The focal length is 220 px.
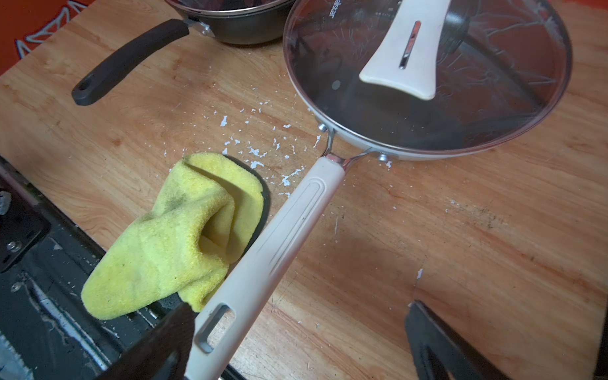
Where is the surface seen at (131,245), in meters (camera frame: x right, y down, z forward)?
(-0.183, 0.055, 0.233)

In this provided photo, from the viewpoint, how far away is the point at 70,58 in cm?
43.3

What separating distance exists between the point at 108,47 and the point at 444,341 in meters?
0.652

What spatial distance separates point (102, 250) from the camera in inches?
11.54

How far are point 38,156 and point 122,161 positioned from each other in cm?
15.1

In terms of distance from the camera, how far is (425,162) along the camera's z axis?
30.0cm

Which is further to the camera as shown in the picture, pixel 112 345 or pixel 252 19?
pixel 252 19

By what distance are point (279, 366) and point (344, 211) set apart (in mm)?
173

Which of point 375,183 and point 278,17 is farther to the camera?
point 278,17

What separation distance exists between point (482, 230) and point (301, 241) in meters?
0.233

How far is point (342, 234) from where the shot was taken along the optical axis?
275 mm

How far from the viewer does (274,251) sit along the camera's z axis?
16.0 centimetres

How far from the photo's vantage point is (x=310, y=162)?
31.4cm

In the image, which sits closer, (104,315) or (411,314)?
(411,314)

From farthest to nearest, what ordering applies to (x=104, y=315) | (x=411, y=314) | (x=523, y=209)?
(x=523, y=209) > (x=104, y=315) > (x=411, y=314)

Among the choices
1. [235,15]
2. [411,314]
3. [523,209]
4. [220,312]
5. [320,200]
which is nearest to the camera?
[411,314]

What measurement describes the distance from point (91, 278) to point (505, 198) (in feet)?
1.608

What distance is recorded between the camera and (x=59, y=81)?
1.354 feet

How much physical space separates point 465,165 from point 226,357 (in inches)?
13.01

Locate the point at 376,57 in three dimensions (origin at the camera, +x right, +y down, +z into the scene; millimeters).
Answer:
(57, -98, 175)

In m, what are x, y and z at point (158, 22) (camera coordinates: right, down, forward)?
(-0.304, -0.325, 0.454)

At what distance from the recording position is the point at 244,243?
27.3 centimetres

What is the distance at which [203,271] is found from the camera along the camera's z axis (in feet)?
0.678
